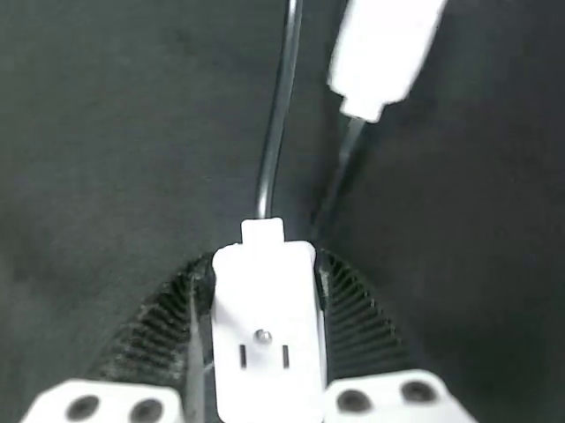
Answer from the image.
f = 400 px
depth of point (354, 390)
Give it in mm.

76 millimeters

depth of the white outlet socket near (266, 327)
Give it in mm.

122 millimeters

depth of point (281, 25)
Give it in mm.

151 millimeters

